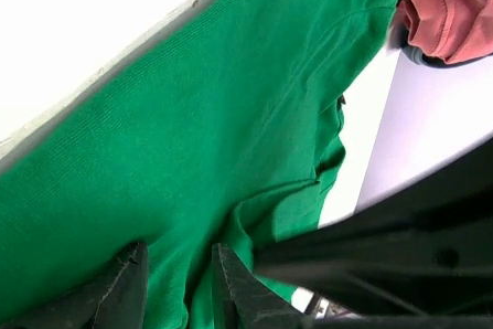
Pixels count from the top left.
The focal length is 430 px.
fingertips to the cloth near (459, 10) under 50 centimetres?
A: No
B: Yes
B
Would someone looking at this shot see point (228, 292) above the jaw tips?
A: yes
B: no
B
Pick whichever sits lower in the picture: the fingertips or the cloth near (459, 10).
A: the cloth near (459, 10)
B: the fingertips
B
